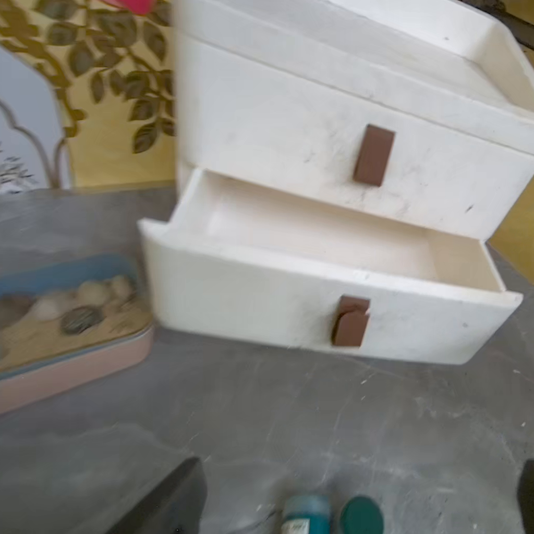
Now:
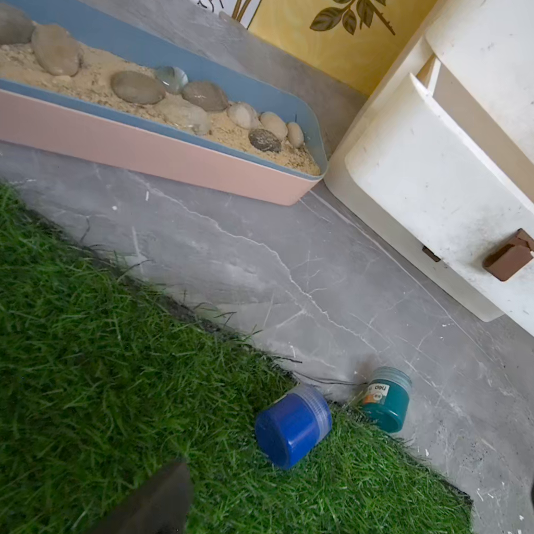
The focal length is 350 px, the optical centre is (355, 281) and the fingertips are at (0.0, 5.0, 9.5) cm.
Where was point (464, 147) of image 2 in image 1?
[232, 261]
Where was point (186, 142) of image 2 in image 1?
out of view
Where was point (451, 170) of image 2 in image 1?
[237, 281]
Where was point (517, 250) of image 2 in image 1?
[348, 317]
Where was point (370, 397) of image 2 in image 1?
out of view
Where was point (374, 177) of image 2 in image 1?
[178, 316]
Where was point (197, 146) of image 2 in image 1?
out of view
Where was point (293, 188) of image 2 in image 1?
[128, 351]
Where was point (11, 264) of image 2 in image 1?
out of view
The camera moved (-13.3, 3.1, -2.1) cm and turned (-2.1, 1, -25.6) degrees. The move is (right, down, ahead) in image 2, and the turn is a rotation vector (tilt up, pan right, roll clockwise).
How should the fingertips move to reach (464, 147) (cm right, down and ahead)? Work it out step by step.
In image 1: (232, 261)
Lens distortion: small
Corrected for the turn = (232, 261) rotated by (2.1, -1, 25.6) degrees = (248, 195)
Parallax in x = 248 − 464 = -216 px
Pixels from centre = 248 − 355 = -107 px
Depth = (focal length × move right − pixels from centre × move ahead) / parallax = (350 × (-13.3) − (-107) × (-2.1)) / (-216) = (-4655 − 224.7) / (-216) = -4879.7 / (-216) = 22.6 cm
Right of the camera ≈ 7.0 cm
Down from the camera ≈ -8.1 cm
From the fingertips = (right, down, depth) − fingertips = (7.0, -8.1, 22.6) − (0.0, 5.0, 9.5) = (7.0, -13.1, 13.1) cm
Is that point where the fingertips would close? no
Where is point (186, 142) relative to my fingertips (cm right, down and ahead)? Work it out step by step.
In image 1: out of view, so can't triangulate
Depth by eye ≈ 22.8 cm
Right of the camera ≈ -11.0 cm
Down from the camera ≈ -8.5 cm
From the fingertips = (right, down, depth) − fingertips = (-11.0, -8.5, 22.8) − (0.0, 5.0, 9.5) = (-11.0, -13.5, 13.3) cm
Is that point where the fingertips would close? no
